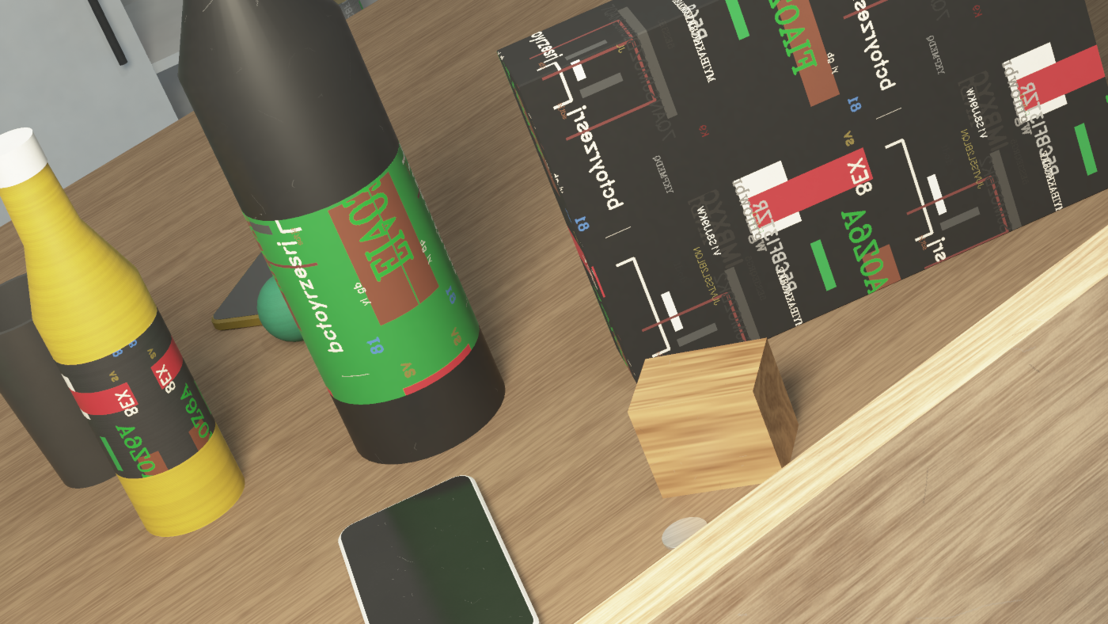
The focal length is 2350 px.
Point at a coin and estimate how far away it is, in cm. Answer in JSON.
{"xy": [681, 531], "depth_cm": 109.9}
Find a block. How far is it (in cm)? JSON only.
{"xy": [713, 418], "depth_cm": 109.8}
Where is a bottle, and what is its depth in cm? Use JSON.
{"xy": [116, 354], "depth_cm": 121.0}
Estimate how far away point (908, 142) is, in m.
1.190
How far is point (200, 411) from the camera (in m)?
1.253
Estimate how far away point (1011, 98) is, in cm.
119.3
